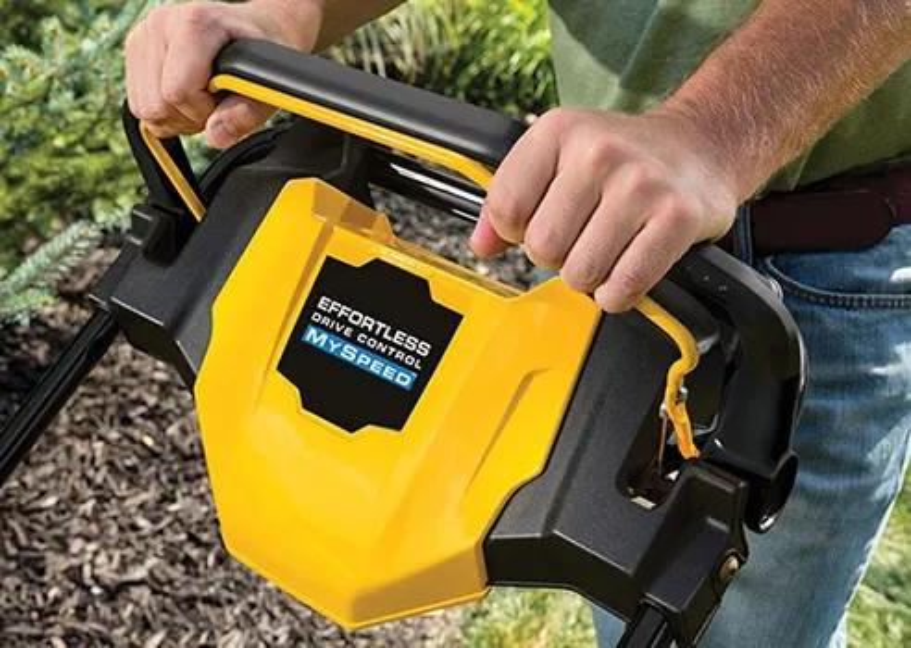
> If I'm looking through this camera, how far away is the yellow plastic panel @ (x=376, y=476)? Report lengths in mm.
1016
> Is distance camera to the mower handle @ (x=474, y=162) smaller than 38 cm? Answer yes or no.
no
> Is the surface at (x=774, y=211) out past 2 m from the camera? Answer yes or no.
no
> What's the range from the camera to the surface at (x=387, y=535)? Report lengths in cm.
100.9
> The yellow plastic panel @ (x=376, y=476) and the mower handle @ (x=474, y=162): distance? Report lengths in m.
0.156
